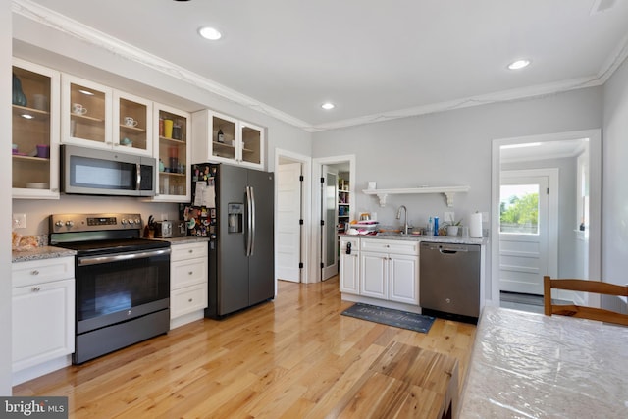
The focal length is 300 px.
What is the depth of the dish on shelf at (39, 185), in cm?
232.4
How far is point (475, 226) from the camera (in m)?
3.44
